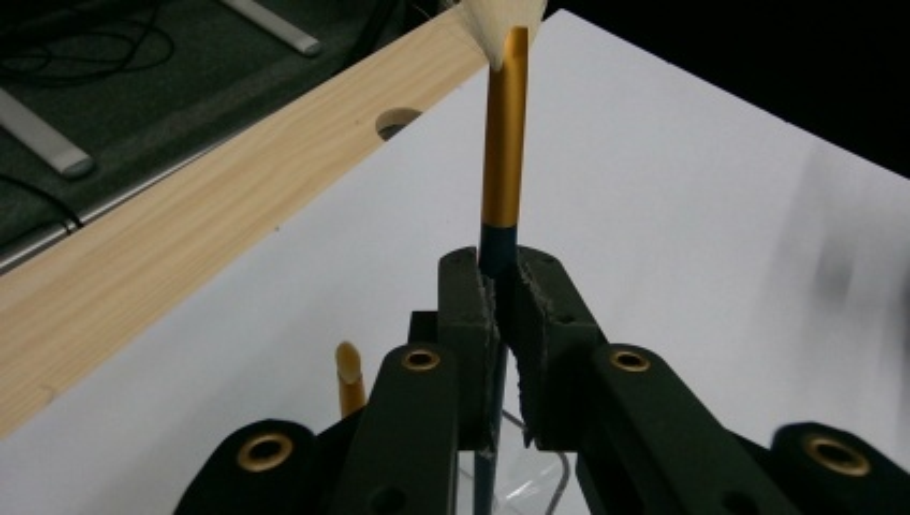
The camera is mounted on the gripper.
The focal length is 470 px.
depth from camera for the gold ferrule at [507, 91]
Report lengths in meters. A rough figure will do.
Roughly 0.09 meters.
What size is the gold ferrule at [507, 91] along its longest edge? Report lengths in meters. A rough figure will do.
Roughly 0.04 meters.
